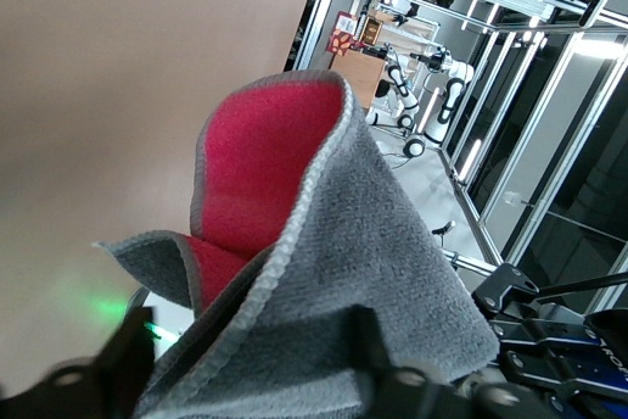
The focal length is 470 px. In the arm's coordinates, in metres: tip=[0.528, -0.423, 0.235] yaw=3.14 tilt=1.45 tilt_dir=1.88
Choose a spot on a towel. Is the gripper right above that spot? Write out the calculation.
Towel: at (307, 229)
Where the gripper would land: (202, 305)
Offset right in the image ~ 0.036 m
Offset up in the image ~ 0.027 m
Image right, in the arm's axes = (cos(yaw), sin(yaw)) = (cos(3.14), sin(3.14)) = (-1.000, 0.002)
Image up, in the arm's axes = (-sin(yaw), cos(yaw)) = (-0.002, -1.000)
Move = offset right * image right + offset up * image up = 0.036 * (-1.000, 0.002) + 0.027 * (-0.002, -1.000) = (-0.036, -0.027) m
Goal = tip + move = (0.528, -0.423) + (-0.036, -0.027) = (0.492, -0.450) m
Length of the move = sqrt((-0.036)**2 + (-0.027)**2) = 0.045 m
Lined up (within 0.02 m)? 0.045 >= 0.02, so no
